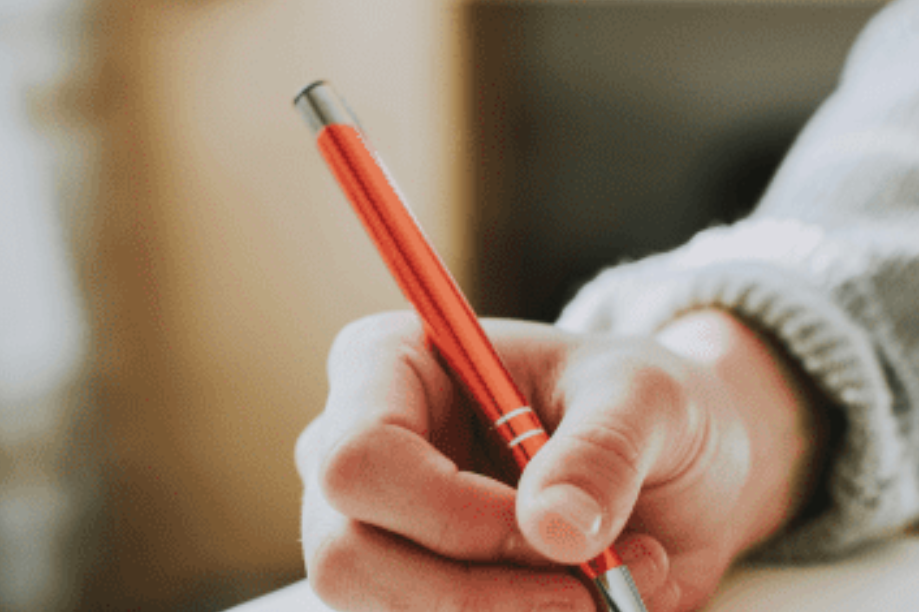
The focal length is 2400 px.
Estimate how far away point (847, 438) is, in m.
0.525
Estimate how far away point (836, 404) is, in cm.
53.3
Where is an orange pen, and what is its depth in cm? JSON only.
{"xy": [462, 342], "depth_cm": 44.6}
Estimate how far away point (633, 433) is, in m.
0.424
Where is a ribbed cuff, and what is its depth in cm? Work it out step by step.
Position in the image: (808, 339)
Edge pixels: (683, 248), (909, 511)
Apparent size = √((909 − 683)² + (511 − 248)²) = 347 px
Actual size ≈ 7.6 cm
Distance from the camera = focal length × actual size / apparent size = 2400 × 7.6 / 347 = 52.6 cm
